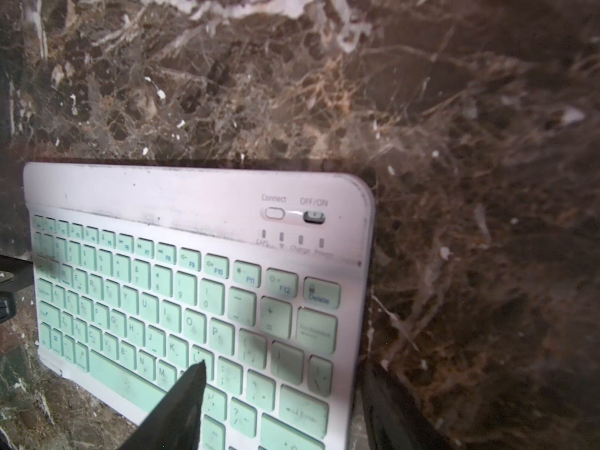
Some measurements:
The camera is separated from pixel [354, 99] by 3.6 inches.
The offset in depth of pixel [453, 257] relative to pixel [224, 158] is -1.1 inches.
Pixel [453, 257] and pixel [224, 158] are 3.7 inches apart.
